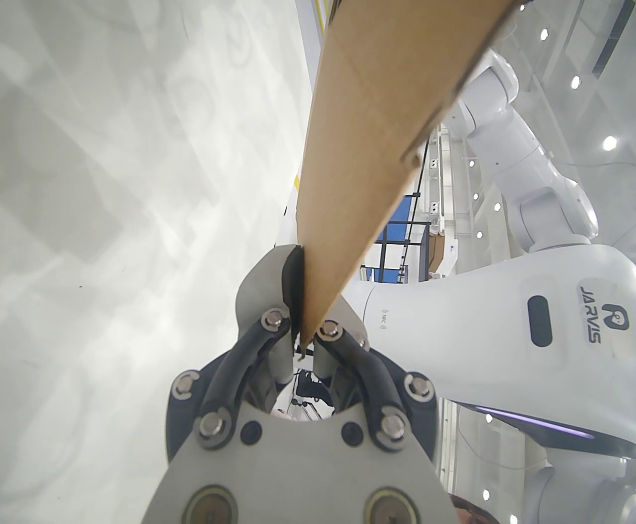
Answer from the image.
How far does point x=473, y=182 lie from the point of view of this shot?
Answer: 460.2 cm
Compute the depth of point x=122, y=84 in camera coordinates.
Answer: 16.0 cm
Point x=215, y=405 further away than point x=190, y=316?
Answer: nope
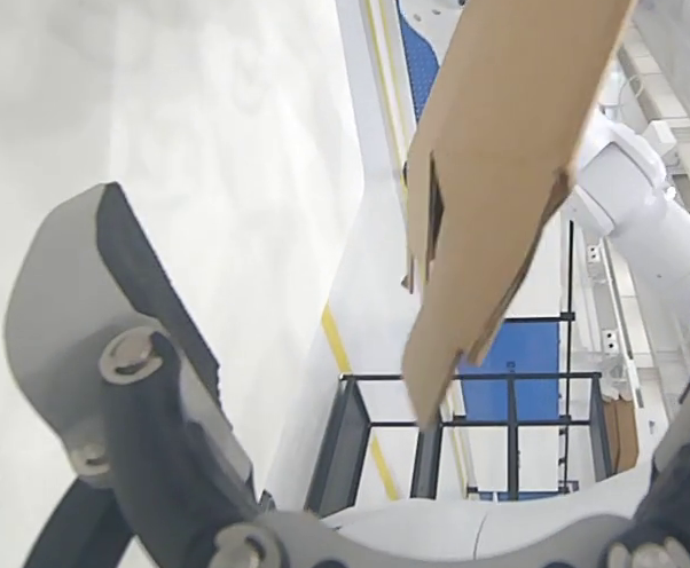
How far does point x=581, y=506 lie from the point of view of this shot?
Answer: 52.6 cm
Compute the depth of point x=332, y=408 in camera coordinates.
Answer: 243.3 cm
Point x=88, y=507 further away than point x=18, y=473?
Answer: nope
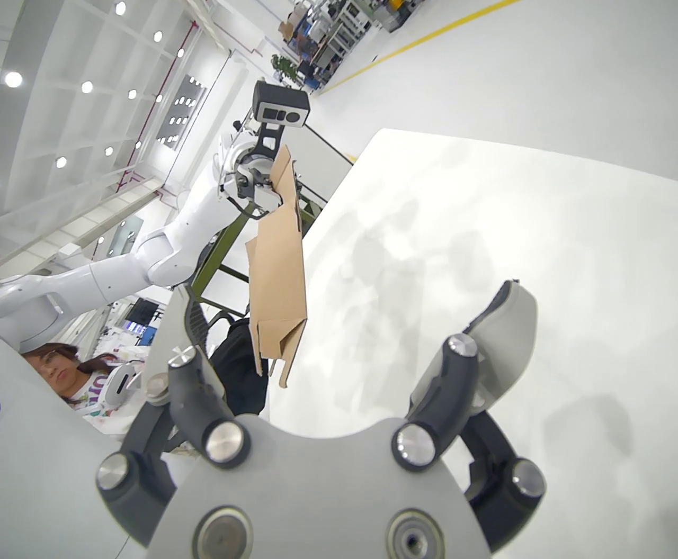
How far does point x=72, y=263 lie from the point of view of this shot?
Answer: 412.3 cm
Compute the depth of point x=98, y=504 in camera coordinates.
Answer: 31.1 cm
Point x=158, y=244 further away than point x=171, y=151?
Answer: nope
